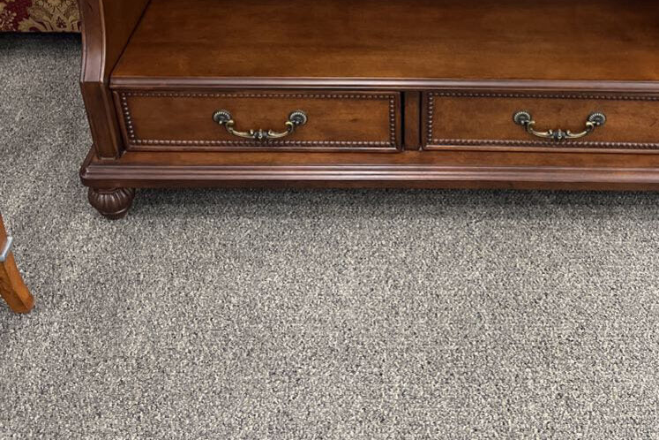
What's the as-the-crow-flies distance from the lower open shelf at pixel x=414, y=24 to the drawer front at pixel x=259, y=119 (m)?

Roughly 0.31 meters

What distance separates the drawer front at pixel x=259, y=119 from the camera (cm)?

Roughly 220 centimeters

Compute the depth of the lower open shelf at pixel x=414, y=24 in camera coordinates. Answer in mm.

Roughly 2266 millimeters

